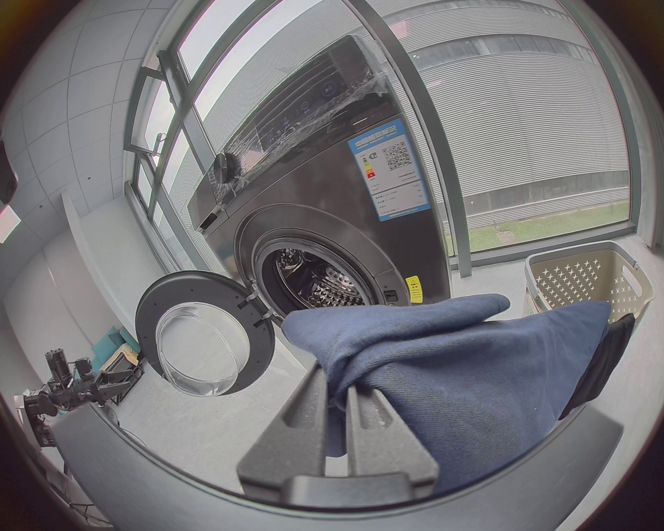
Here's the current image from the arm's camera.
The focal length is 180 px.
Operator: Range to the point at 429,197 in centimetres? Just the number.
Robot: 18.7
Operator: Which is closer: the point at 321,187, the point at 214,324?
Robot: point at 321,187
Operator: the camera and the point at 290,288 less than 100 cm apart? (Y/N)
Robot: Y
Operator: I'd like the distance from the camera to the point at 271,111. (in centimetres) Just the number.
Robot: 19.5
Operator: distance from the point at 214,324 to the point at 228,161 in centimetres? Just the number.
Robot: 40.3
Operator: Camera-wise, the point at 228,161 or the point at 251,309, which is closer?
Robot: point at 228,161
